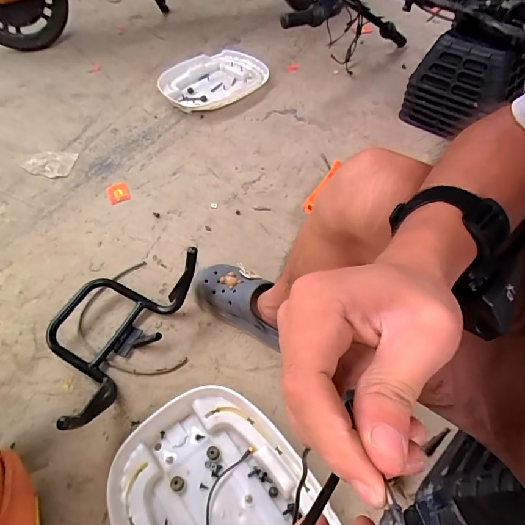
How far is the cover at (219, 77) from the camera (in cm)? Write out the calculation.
Edges: (167, 99), (261, 61)
True span: about 35.0 cm
Apparent span = sqrt((261 - 167)^2 + (99 - 61)^2) = 101 px
Focal length: about 360 px
Distance from the camera = focal length * true span / apparent span = 360 * 35.0 / 101 = 124.8 cm
